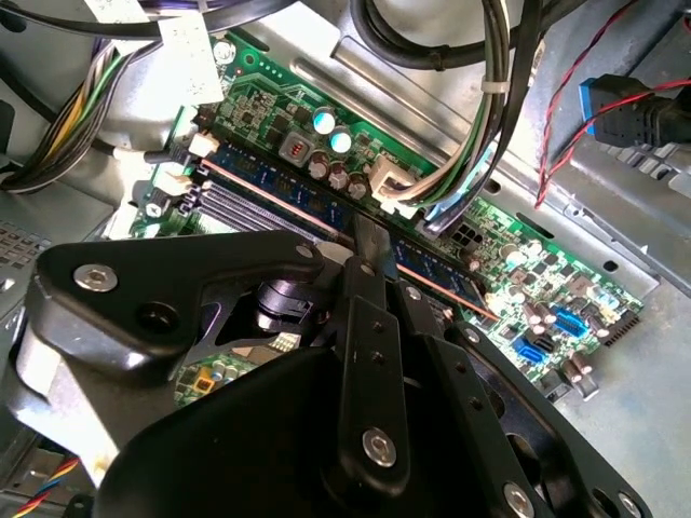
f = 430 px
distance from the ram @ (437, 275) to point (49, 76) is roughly 175 millimeters
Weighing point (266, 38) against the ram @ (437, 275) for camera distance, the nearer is point (266, 38).
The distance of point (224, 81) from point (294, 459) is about 142 millimeters.
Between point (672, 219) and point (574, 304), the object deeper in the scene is point (574, 304).
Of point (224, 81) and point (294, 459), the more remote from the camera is point (224, 81).
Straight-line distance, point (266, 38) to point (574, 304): 194 millimeters.
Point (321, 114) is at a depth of 161 millimeters.
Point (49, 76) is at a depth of 164 millimeters.
